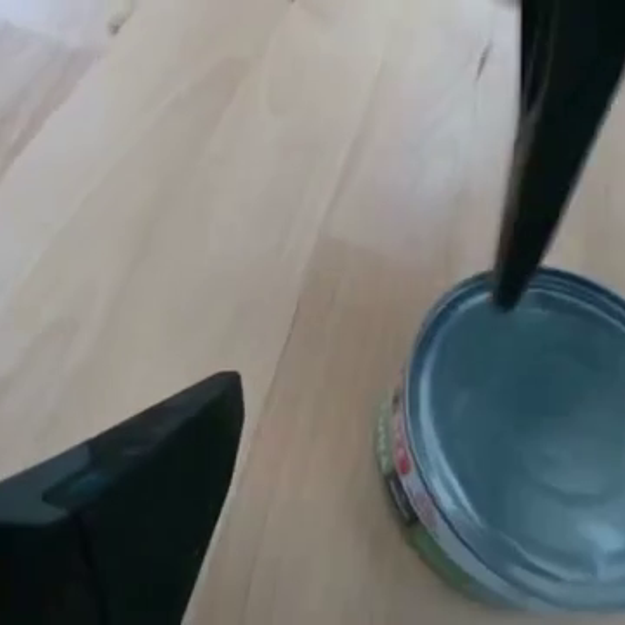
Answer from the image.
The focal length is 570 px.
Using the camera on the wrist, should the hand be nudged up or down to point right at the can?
down

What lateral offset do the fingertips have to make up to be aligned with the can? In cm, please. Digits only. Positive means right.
2.3

